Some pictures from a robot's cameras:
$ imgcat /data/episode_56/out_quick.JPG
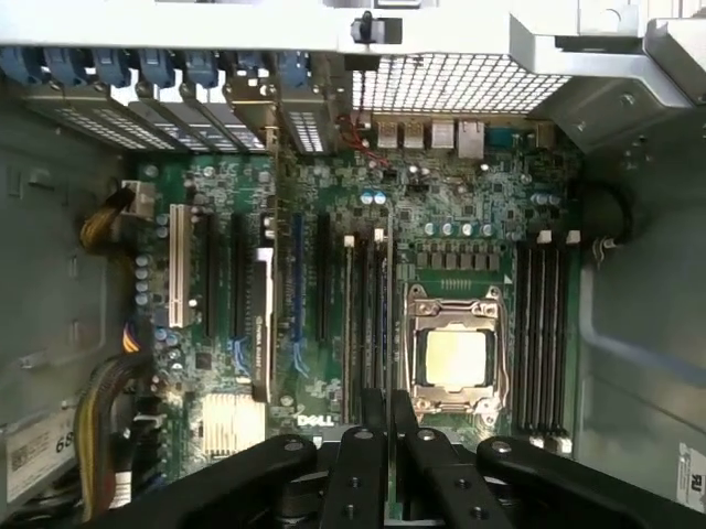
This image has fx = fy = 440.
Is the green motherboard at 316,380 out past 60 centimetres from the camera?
No
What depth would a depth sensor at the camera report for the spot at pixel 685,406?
21.1 centimetres
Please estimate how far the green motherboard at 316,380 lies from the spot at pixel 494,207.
18.1 centimetres
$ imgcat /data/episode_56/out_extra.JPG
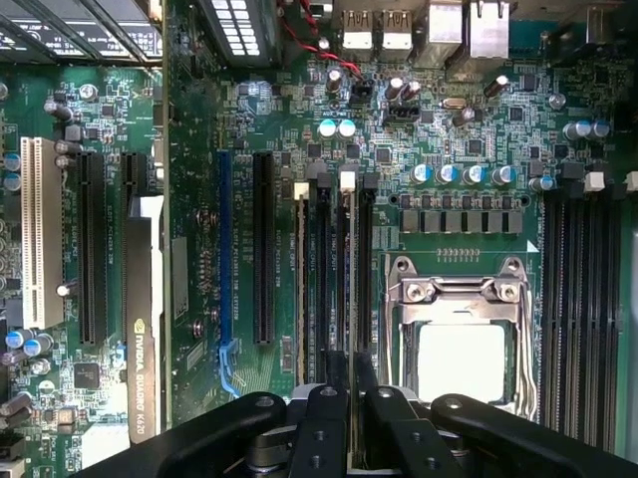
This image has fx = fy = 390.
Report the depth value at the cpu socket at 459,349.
18.9 centimetres
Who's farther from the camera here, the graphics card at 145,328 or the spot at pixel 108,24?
The spot at pixel 108,24
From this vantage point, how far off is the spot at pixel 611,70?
19.6 centimetres
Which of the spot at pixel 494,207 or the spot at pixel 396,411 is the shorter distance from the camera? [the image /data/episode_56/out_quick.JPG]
The spot at pixel 396,411
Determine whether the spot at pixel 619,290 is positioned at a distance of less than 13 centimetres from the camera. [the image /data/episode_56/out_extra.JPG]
No
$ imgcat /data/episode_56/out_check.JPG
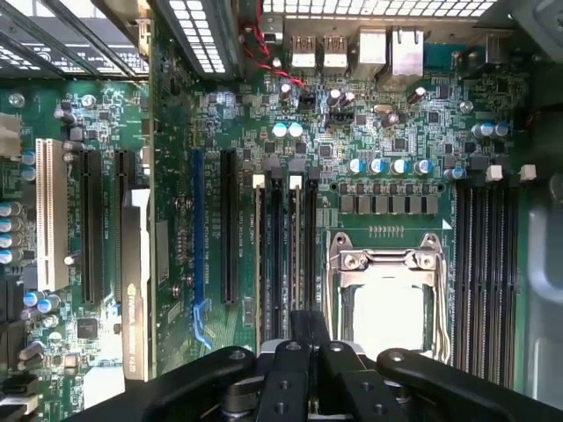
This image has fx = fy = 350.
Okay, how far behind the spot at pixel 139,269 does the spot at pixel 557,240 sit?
5.9 centimetres
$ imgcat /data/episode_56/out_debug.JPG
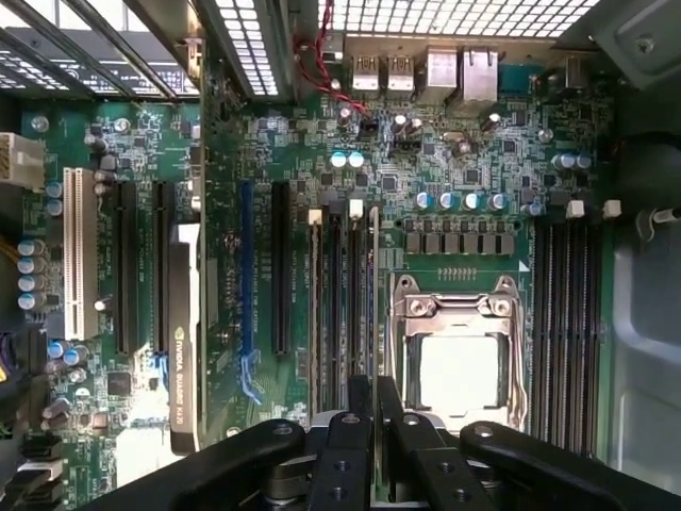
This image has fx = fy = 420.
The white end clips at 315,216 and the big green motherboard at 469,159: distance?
9.3 centimetres
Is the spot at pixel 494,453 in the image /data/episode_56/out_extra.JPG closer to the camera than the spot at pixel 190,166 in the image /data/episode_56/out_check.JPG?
Yes
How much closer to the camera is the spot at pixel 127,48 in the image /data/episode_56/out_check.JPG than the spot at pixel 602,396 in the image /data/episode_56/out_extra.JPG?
3.2 centimetres
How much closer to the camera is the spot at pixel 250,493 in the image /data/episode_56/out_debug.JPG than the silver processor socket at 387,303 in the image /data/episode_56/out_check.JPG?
11.6 centimetres
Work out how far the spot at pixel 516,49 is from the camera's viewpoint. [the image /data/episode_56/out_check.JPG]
20.1 centimetres
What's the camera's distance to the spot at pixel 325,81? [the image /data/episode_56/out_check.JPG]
20.8 centimetres
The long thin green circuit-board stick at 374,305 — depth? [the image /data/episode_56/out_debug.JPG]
22.4 centimetres
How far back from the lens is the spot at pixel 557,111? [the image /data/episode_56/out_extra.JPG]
19.4 centimetres
